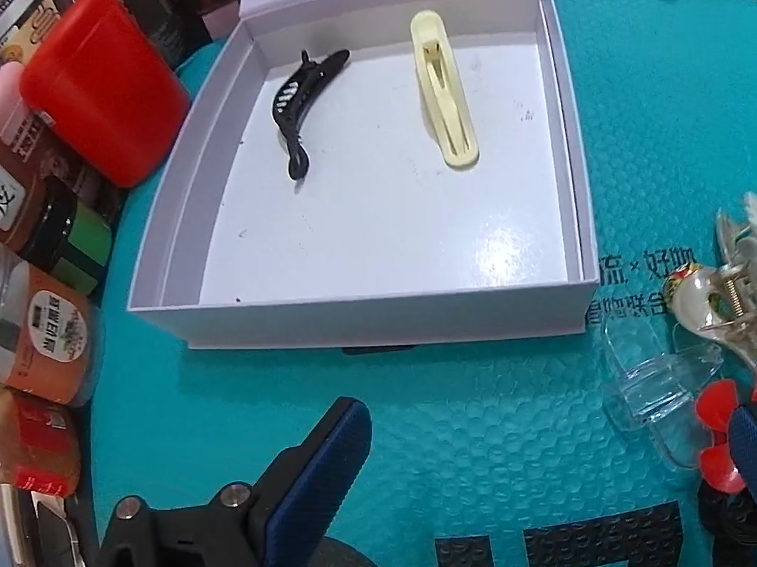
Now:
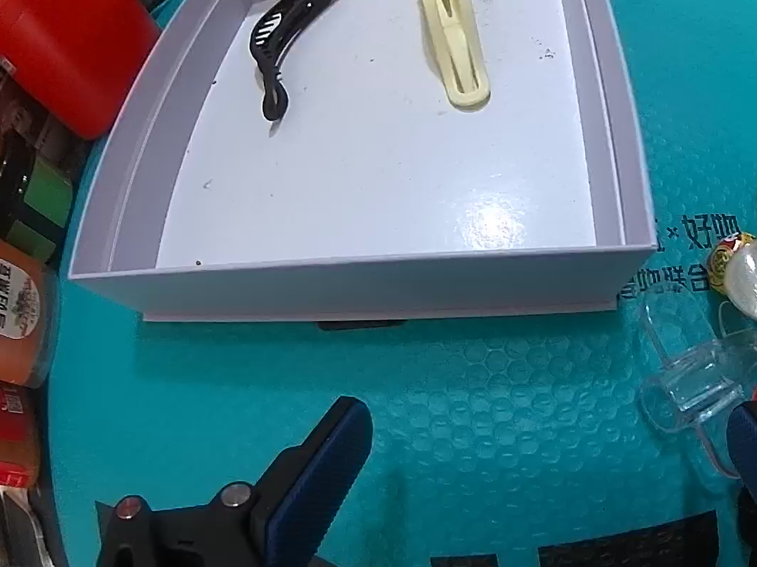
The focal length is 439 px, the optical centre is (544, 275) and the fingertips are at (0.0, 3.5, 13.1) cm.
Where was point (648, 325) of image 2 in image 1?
[608, 344]
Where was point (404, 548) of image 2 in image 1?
[413, 532]
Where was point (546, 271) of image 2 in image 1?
[518, 303]
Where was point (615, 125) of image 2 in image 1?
[575, 181]
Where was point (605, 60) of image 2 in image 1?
[568, 124]
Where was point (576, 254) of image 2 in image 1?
[538, 290]
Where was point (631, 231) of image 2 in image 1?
[586, 268]
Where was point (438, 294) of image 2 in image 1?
[437, 324]
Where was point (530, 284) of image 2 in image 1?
[508, 314]
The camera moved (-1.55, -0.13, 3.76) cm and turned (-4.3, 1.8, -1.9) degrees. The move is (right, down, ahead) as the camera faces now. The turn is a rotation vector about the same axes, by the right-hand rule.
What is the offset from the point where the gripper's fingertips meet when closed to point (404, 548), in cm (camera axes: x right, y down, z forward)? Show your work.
Match in image 1: (413, 532)
Lens distortion: significant, but it mostly cancels in the depth
Without the rotation = (413, 532) rotated by (4.3, -1.8, 1.9) degrees = (396, 487)
Disparity in y = 487 − 548 = -61 px
Pixels from centre = 487 − 275 = 212 px
Depth = (focal length × move down − pixels from centre × move ahead) / disparity = (439 × (-0.13) − 212 × 3.76) / (-61) = (-57.07 − 797.12) / (-61) = -854.19 / (-61) = 14.0 cm
Right of the camera ≈ -5.4 cm
Down from the camera ≈ 10.6 cm
From the fingertips = (right, down, depth) − fingertips = (-5.4, 10.6, 14.0) − (0.0, 3.5, 13.1) = (-5.4, 7.1, 0.9) cm
Would closing now pinch that exact spot? no
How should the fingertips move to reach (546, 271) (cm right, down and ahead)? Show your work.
Match in image 1: (518, 303)
Lens distortion: small
Without the rotation = (518, 303) rotated by (4.3, -1.8, 1.9) degrees = (504, 269)
Disparity in x = 504 − 546 = -42 px
Pixels from centre = 504 − 544 = -40 px
Depth = (focal length × move right − pixels from centre × move ahead) / disparity = (439 × (-1.55) − (-40) × 3.76) / (-42) = (-680.45 − (-150.4)) / (-42) = -530.05 / (-42) = 12.6 cm
Right of the camera = (x − centre x) × depth / focal length = (546 − 544) × 12.6 / 439 = 0.1 cm
Down from the camera = (y − centre y) × depth / focal length = (271 − 275) × 12.6 / 439 = -0.1 cm
From the fingertips = (right, down, depth) − fingertips = (0.1, -0.1, 12.6) − (0.0, 3.5, 13.1) = (0.1, -3.6, -0.5) cm
Would closing now pinch that exact spot? no
